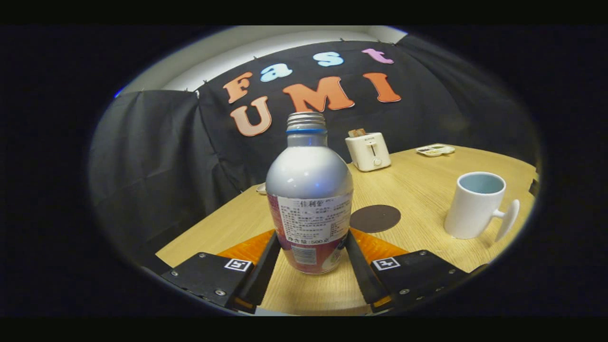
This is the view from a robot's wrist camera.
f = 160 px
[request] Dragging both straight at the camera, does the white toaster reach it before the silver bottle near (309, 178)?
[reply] no
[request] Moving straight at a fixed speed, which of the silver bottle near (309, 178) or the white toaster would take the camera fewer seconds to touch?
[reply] the silver bottle
